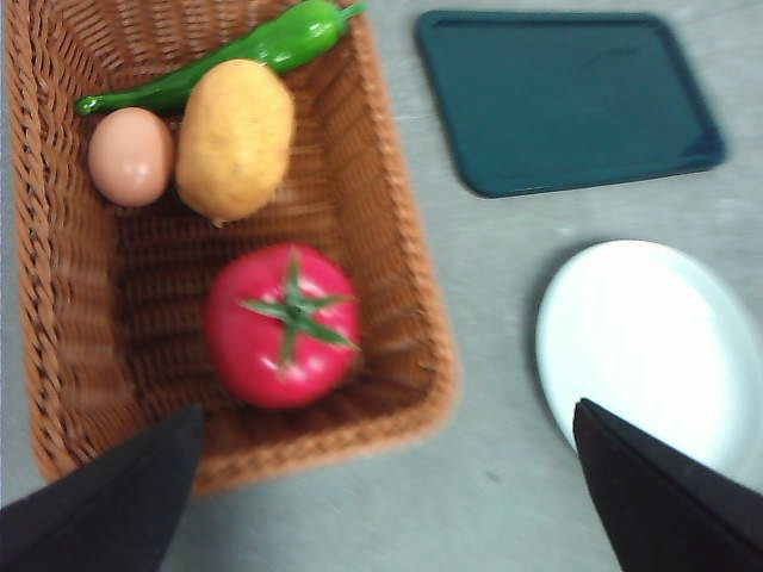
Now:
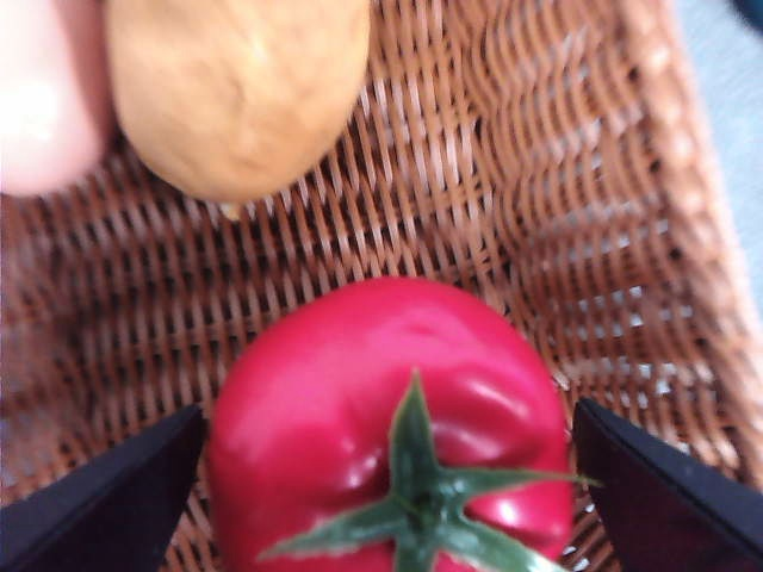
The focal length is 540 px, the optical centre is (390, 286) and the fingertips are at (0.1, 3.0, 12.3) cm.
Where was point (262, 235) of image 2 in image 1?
[226, 246]
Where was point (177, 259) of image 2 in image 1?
[181, 252]
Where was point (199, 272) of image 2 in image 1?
[192, 259]
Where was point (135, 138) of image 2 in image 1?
[186, 184]
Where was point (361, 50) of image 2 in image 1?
[281, 166]
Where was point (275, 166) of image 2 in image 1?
[244, 201]
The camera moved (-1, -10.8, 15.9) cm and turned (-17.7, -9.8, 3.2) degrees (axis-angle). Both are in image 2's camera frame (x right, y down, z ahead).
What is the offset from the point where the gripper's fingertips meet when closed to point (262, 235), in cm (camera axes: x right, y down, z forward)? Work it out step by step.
Match in image 1: (226, 246)
Lens distortion: small
Corrected for the turn = (226, 246) rotated by (17.7, 9.8, -3.2) degrees = (309, 81)
Shift in y = 81 - 235 = -154 px
Pixels from centre = 81 - 286 = -205 px
Depth = (focal length * move down - pixels from centre * move ahead) / shift = (540 * (-10.8) - (-205) * 15.9) / (-154) = (-5832 - (-3259.5)) / (-154) = -2572.5 / (-154) = 16.7 cm
Right of the camera = (x - centre x) * depth / focal length = (262 - 390) * 16.7 / 540 = -4.0 cm
Down from the camera = (y - centre y) * depth / focal length = (235 - 286) * 16.7 / 540 = -1.6 cm
Offset = (right, down, depth) - fingertips = (-4.0, -1.6, 16.7) - (0.1, 3.0, 12.3) = (-4.1, -4.6, 4.4) cm
Between the fingers? no
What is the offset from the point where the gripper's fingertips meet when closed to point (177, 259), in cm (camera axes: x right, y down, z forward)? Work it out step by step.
Match in image 1: (181, 252)
Lens distortion: small
Corrected for the turn = (181, 252) rotated by (17.7, 9.8, -3.2) degrees = (266, 91)
Shift in y = 91 - 259 = -168 px
Pixels from centre = 91 - 286 = -195 px
Depth = (focal length * move down - pixels from centre * move ahead) / shift = (540 * (-10.8) - (-195) * 15.9) / (-168) = (-5832 - (-3100.5)) / (-168) = -2731.5 / (-168) = 16.3 cm
Right of the camera = (x - centre x) * depth / focal length = (177 - 390) * 16.3 / 540 = -6.4 cm
Down from the camera = (y - centre y) * depth / focal length = (259 - 286) * 16.3 / 540 = -0.8 cm
Offset = (right, down, depth) - fingertips = (-6.4, -0.8, 16.3) - (0.1, 3.0, 12.3) = (-6.5, -3.8, 4.0) cm
Between the fingers? no
